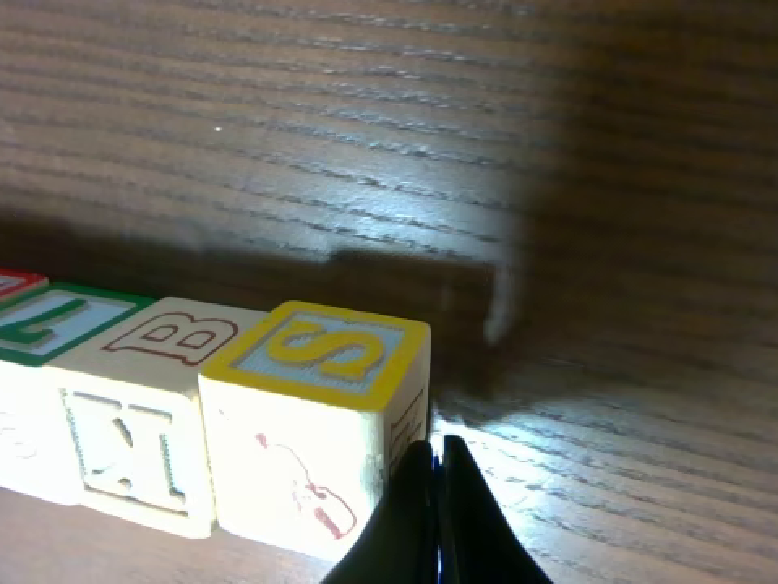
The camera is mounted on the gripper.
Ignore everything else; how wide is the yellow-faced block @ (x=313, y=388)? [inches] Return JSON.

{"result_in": 1.2}

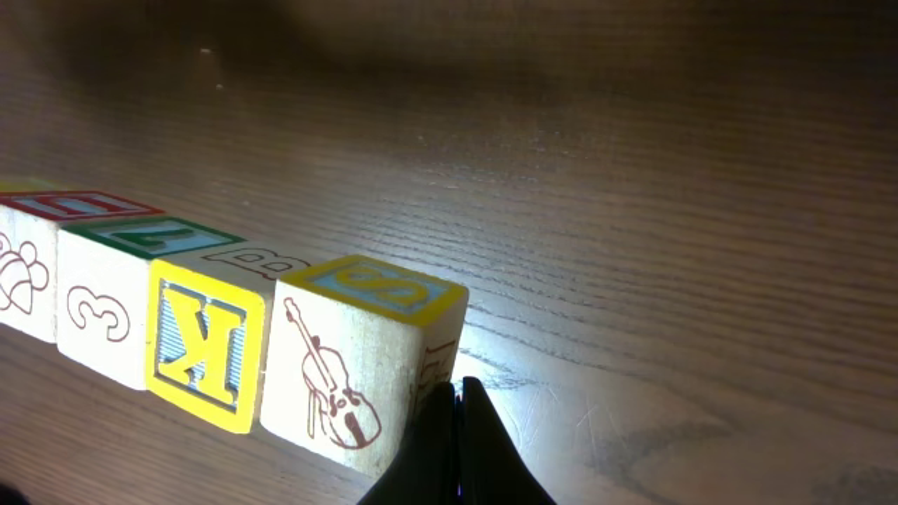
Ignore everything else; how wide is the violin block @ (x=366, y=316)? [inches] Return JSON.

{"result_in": 1.3}

